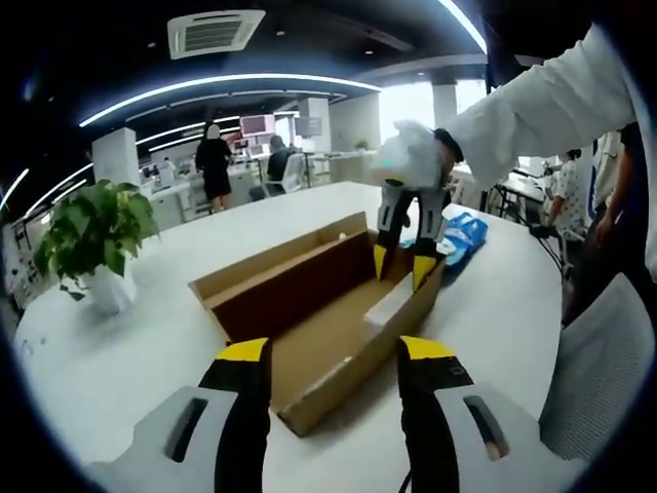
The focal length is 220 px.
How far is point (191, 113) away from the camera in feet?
13.051

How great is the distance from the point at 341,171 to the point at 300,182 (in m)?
1.511

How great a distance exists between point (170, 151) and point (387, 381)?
685.1cm

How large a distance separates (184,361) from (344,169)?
14.464ft

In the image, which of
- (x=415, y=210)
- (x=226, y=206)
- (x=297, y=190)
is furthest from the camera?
(x=297, y=190)

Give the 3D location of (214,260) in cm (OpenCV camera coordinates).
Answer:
(-31.9, 3.9, 50.0)

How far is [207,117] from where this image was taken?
15.080ft

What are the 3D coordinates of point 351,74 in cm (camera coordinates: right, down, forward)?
(35.2, -395.8, 387.6)

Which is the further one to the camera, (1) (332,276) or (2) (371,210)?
(2) (371,210)

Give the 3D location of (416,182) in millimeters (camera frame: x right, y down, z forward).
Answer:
(87, -69, 218)

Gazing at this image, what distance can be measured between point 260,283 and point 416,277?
195 millimetres

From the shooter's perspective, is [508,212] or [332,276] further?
[508,212]

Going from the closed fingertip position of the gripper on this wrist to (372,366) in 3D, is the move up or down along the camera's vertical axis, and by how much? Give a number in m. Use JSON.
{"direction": "down", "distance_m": 0.080}

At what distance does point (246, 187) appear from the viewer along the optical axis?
2.769 metres

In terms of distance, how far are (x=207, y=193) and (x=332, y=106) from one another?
5.299 metres

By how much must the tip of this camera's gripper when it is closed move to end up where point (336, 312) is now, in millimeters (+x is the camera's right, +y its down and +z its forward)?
(2, 53, 199)

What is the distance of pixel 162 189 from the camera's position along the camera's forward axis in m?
3.506

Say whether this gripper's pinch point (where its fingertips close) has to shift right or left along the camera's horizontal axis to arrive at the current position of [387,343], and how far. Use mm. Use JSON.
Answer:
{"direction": "right", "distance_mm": 58}

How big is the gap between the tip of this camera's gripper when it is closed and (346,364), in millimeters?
61

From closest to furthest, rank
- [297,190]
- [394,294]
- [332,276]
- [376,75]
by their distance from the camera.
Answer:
1. [394,294]
2. [332,276]
3. [297,190]
4. [376,75]

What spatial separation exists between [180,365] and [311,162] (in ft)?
14.057

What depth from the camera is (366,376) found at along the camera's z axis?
211 millimetres

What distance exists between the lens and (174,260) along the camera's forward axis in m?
0.512

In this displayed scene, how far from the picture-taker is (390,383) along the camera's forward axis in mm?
209

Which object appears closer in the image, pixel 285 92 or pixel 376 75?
pixel 376 75

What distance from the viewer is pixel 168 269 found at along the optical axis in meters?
0.466

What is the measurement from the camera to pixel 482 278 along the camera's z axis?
36.3 cm
